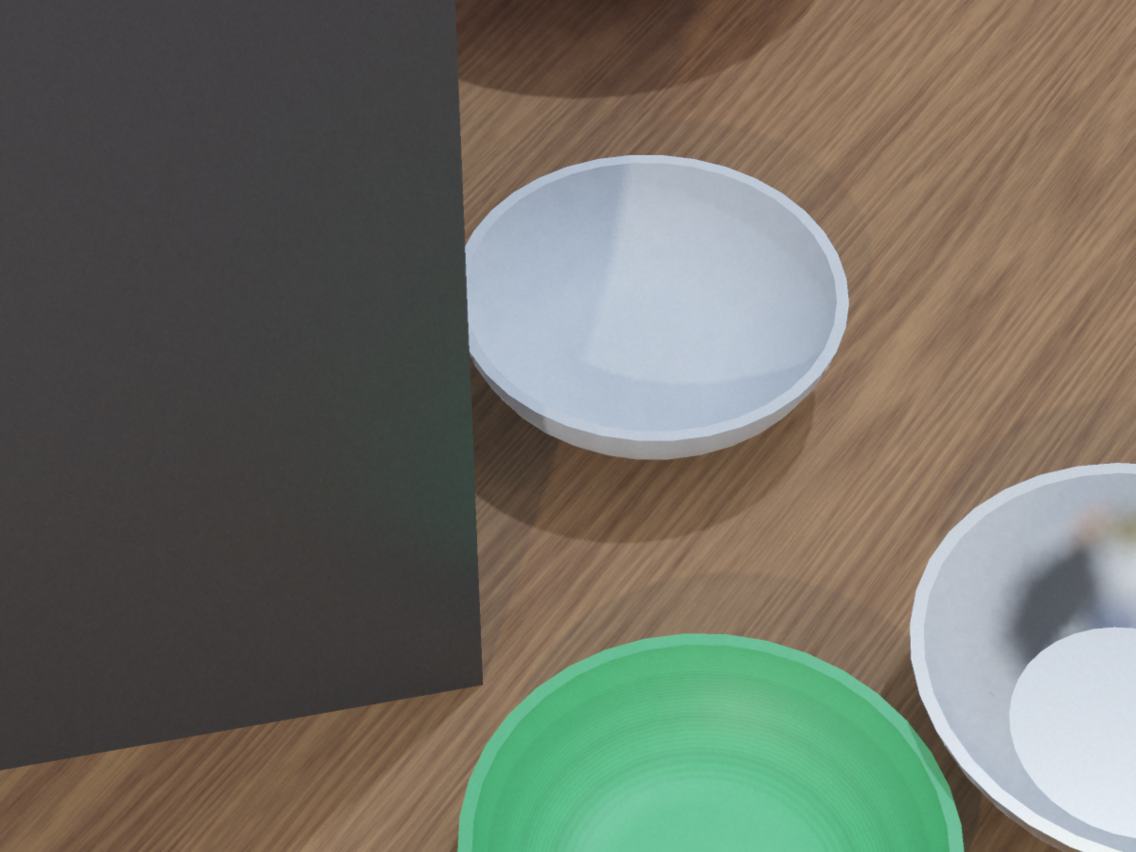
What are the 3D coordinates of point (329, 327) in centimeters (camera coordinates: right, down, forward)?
(-4.6, -1.9, 45.8)

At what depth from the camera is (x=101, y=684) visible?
528mm

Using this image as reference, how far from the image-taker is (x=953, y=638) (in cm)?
54.5

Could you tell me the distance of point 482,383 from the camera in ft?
2.037

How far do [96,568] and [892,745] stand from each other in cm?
17.6

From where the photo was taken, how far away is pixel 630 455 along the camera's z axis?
0.580 meters

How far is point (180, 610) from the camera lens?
0.514 meters

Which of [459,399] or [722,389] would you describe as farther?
[722,389]

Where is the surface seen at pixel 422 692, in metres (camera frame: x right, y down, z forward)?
(-0.034, 0.062, 0.556)

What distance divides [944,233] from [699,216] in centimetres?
7.1

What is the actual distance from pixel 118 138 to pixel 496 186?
264 millimetres

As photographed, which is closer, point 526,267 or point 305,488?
point 305,488

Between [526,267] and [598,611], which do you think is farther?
[526,267]

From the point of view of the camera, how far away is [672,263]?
25.19 inches

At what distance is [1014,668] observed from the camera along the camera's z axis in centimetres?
55.7

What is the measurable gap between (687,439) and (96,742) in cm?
15.5

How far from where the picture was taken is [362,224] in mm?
440
